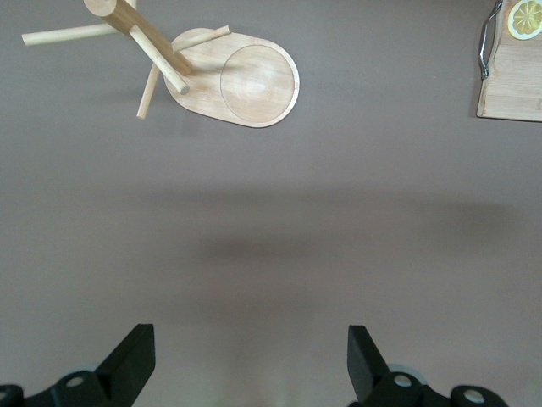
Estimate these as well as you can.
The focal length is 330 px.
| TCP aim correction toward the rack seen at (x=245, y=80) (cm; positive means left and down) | [3.6, -23.2] |
